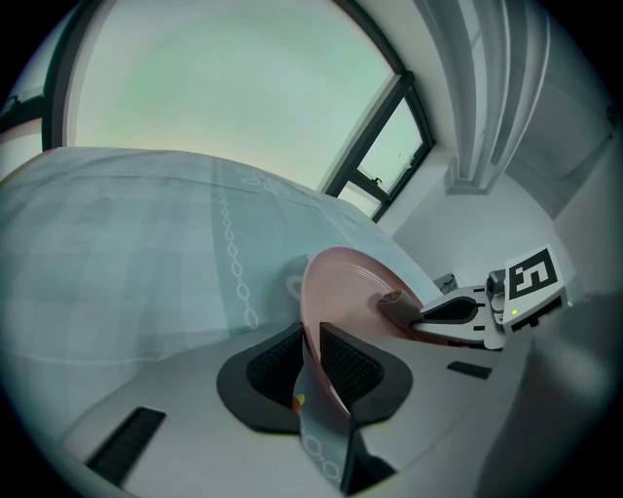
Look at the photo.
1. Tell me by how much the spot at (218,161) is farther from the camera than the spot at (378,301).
145 millimetres
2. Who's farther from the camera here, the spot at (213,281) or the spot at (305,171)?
the spot at (305,171)
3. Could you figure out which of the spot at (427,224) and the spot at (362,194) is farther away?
the spot at (427,224)
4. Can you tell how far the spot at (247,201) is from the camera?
253 millimetres
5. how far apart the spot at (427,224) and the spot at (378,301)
2075 millimetres
